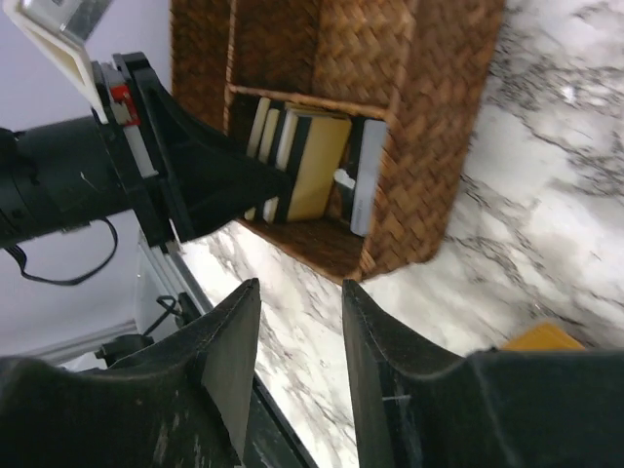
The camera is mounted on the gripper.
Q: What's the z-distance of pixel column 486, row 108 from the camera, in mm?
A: About 217 mm.
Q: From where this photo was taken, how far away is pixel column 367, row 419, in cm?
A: About 7.6 cm.
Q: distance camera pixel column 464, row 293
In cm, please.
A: About 24.6 cm.
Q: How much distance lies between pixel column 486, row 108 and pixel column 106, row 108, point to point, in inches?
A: About 7.9 in.
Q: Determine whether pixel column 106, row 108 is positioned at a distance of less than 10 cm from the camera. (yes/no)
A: No.
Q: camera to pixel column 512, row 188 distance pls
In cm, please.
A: About 21.4 cm.
